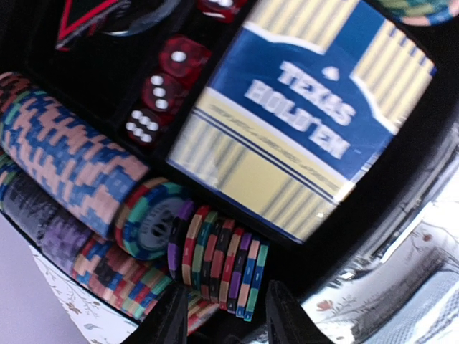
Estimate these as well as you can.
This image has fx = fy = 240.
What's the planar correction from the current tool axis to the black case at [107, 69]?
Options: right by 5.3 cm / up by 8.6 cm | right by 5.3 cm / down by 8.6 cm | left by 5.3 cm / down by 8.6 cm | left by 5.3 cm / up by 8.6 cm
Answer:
left by 5.3 cm / up by 8.6 cm
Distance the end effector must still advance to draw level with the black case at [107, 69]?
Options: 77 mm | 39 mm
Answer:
39 mm
